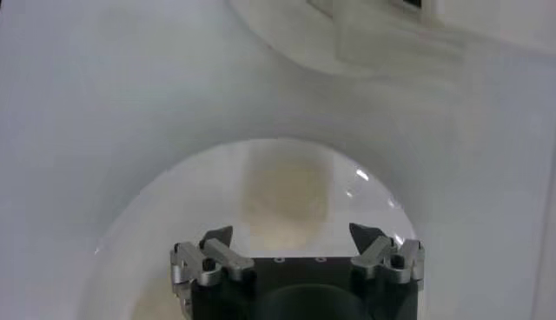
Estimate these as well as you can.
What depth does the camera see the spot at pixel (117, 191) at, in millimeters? 245 mm
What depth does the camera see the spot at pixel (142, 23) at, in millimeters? 248 mm
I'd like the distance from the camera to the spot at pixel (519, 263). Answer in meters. 0.338 m
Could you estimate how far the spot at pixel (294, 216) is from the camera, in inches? 10.7 in
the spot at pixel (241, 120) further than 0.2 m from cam yes
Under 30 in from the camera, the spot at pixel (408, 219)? yes
